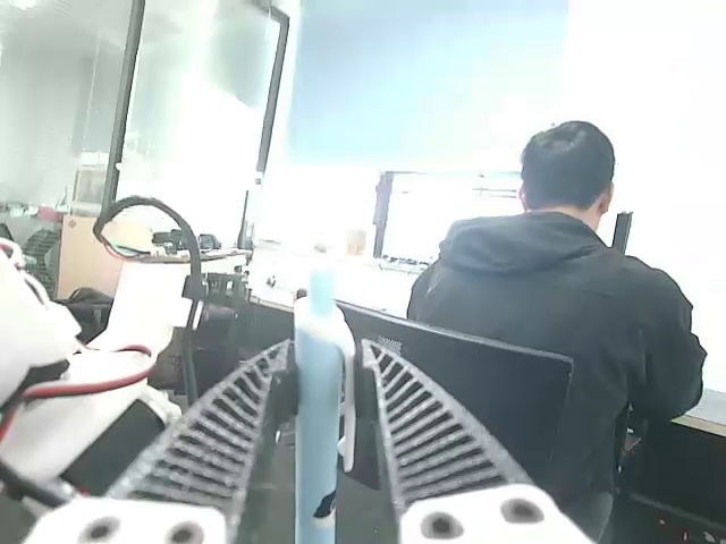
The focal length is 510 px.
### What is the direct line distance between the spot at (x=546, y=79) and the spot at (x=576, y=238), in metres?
1.583 metres.

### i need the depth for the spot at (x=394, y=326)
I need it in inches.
29.9 inches.

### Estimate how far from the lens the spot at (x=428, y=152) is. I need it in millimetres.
2482 millimetres.

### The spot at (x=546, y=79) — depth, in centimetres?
216.2 centimetres.

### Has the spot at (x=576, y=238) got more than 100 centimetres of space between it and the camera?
No.

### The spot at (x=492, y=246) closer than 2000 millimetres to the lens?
Yes.

